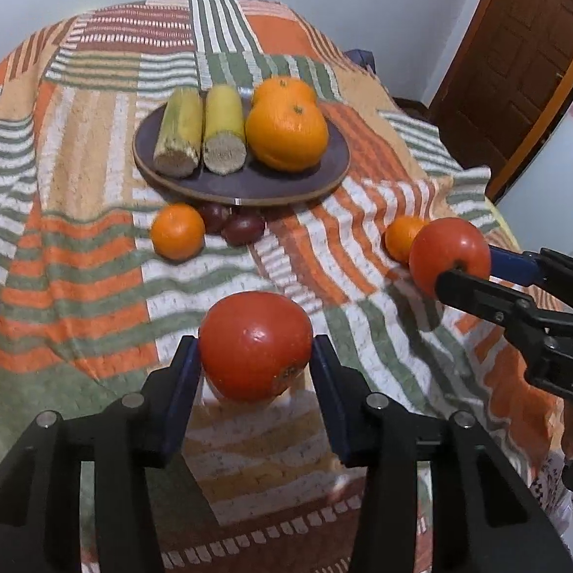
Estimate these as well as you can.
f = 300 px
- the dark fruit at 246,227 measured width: 2 cm.
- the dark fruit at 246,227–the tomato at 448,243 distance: 12 cm.
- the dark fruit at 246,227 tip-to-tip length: 3 cm.
